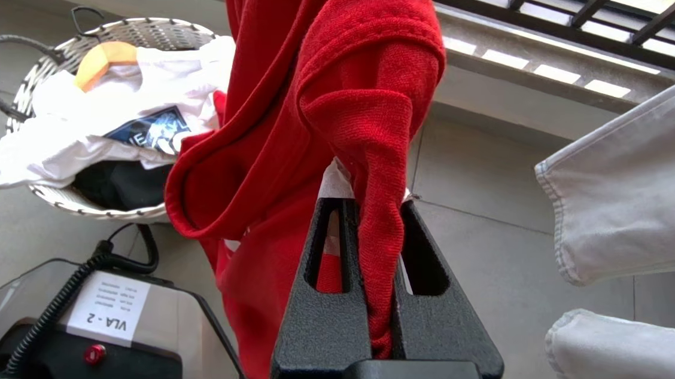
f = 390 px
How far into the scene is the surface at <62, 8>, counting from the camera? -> 38.8in.
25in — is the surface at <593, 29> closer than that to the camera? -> No.
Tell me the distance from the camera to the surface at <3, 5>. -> 39.5in.
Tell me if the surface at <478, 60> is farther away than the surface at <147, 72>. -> Yes.
